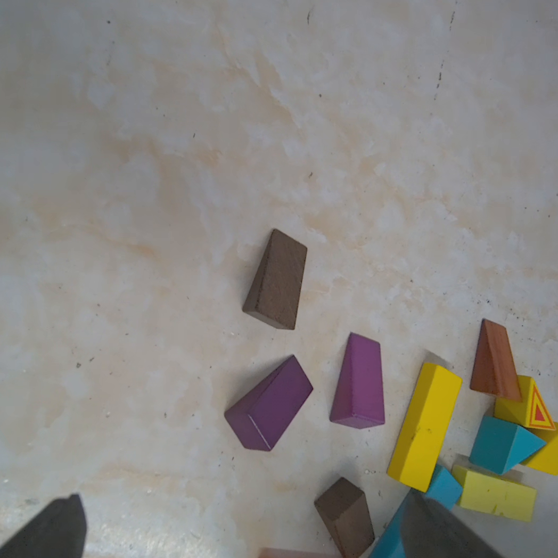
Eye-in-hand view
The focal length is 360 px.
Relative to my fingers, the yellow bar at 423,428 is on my right.
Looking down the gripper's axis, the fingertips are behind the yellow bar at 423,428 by 14.4 centimeters.
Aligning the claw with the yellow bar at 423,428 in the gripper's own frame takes 14.6 centimeters to the right and 11.4 centimeters down.
